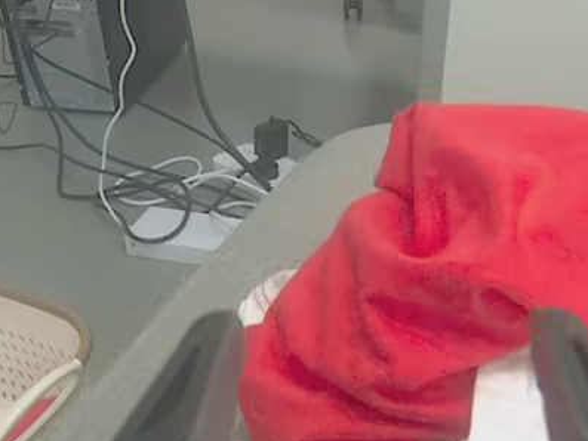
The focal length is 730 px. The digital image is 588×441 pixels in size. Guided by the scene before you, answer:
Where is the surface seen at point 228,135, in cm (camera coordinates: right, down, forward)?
(-13.2, -17.3, 154.2)

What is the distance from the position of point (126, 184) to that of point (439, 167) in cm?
108.0

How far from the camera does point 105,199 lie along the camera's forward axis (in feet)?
4.18

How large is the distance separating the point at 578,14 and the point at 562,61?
0.06 m

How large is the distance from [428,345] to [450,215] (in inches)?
1.88

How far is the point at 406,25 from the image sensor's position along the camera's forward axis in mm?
2084

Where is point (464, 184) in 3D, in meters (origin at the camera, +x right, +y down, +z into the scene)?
(0.060, -0.013, 0.257)

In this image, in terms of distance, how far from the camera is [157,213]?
3.921 feet

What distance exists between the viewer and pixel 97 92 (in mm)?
1440

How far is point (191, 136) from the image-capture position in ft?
4.77

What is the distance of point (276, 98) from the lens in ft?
5.57

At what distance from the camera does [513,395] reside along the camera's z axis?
8.65 inches

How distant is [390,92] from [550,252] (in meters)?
1.51

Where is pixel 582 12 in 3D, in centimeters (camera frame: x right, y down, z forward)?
(29.5, -21.4, 72.5)

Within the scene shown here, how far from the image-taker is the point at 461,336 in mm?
230

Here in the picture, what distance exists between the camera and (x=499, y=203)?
0.23m

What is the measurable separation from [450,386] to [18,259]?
103.3cm
